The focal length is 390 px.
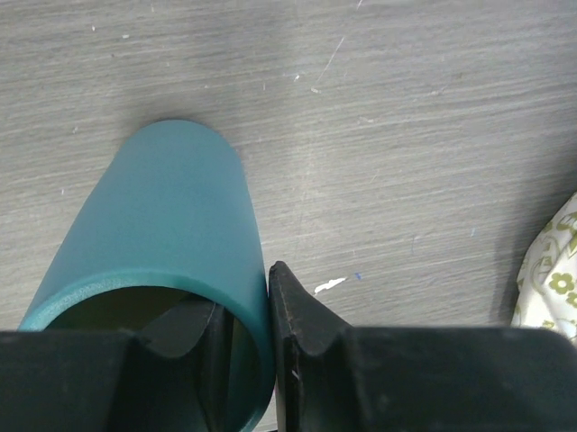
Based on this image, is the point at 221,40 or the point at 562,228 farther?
the point at 562,228

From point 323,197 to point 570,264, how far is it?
0.204 meters

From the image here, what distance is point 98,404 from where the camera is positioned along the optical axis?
30 mm

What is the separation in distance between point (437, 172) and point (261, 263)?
0.841ft

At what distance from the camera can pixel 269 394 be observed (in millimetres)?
109

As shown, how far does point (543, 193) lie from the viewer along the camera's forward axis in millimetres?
375

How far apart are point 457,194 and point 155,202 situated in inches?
11.84

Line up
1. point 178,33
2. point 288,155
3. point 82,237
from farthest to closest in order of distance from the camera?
point 288,155 > point 178,33 > point 82,237

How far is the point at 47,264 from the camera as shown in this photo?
0.966 ft

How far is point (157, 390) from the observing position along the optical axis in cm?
4.5

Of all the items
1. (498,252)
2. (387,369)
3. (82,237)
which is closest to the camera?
(387,369)

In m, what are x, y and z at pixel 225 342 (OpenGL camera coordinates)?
(-0.016, -0.033, -0.100)

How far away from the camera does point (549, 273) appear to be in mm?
337

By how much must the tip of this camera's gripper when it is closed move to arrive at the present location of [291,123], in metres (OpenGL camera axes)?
(0.017, 0.092, -0.159)

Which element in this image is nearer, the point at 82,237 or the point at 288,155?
the point at 82,237

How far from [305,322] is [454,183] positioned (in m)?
0.307

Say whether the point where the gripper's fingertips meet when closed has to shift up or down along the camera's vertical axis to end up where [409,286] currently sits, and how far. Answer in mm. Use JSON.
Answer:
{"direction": "down", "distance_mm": 46}

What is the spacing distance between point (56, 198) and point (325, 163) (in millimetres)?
212

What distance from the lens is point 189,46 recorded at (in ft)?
0.905

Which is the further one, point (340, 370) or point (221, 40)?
point (221, 40)

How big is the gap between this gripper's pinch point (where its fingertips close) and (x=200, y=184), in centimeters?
4.0

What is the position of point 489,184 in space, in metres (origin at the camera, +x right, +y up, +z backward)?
(0.178, 0.028, -0.361)

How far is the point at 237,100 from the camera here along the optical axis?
0.293 m

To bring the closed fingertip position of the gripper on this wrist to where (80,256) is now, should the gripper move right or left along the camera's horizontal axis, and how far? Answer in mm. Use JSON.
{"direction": "left", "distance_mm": 40}

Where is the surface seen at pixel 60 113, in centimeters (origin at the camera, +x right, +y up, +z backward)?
(-16.4, 7.4, -26.8)

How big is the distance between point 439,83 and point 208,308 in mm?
300

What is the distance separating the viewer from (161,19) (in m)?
0.267
